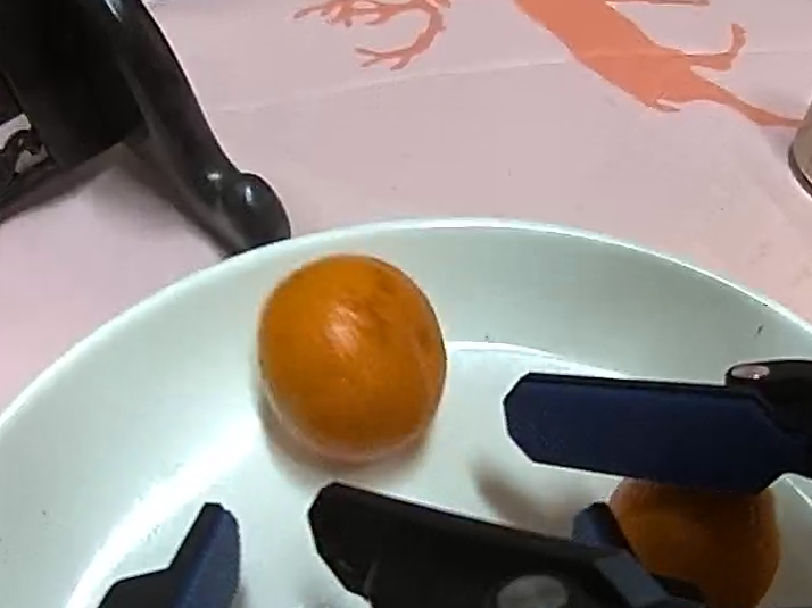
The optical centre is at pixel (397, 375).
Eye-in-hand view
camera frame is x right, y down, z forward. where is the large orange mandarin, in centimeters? (-1.0, 0.7, 13.7)
